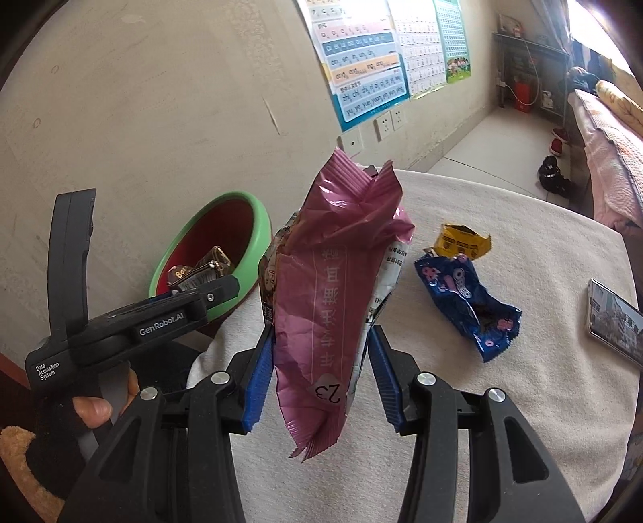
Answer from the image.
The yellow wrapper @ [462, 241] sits two hundred twenty-four millimetres from the camera.
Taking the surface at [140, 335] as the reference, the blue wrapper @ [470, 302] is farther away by one hundred four millimetres.
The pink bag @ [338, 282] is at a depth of one hundred four millimetres.
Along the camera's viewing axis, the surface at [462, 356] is one hundred ninety millimetres out.
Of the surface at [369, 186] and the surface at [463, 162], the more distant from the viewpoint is the surface at [463, 162].
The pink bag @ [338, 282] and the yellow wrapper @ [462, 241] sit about one hundred eighty-six millimetres from each other.
